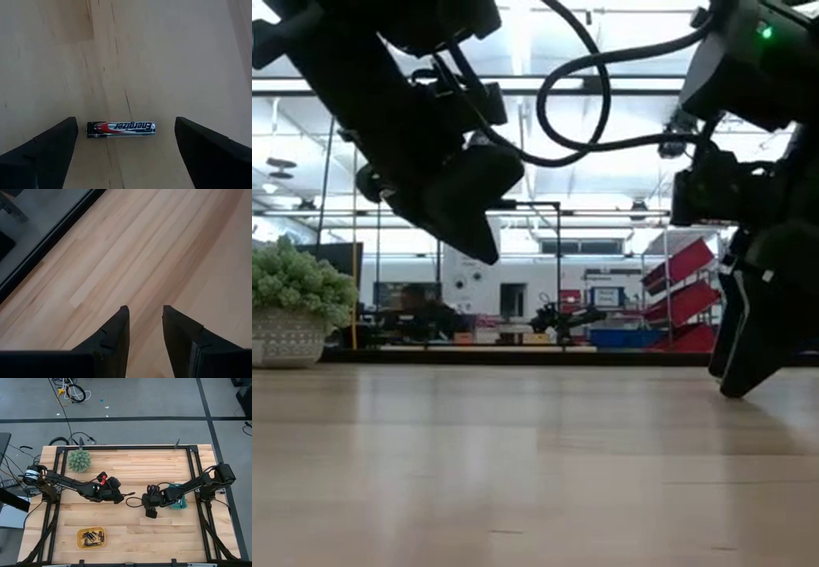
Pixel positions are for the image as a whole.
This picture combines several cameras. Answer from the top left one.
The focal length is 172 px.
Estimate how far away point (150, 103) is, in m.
0.11
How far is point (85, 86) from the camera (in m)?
0.11
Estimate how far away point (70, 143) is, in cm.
9.3
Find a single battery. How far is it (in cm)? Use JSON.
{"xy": [120, 127], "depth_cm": 10.6}
